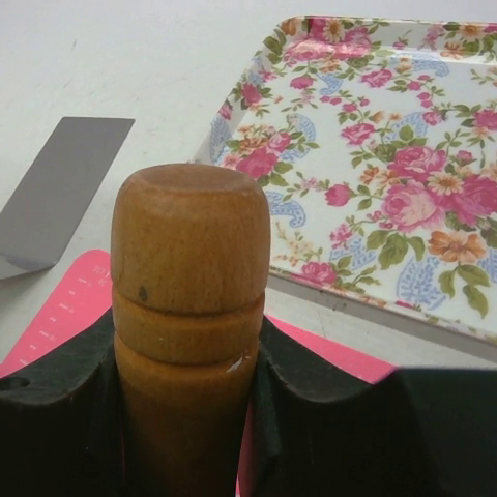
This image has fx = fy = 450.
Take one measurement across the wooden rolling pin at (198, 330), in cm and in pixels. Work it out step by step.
Actual size ≈ 2.6 cm
Edges: (116, 330), (258, 330)
Size in pixels = 258 − 116 = 142 px
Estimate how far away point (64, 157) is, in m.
0.349
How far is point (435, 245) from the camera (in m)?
0.227
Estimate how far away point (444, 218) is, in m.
0.233
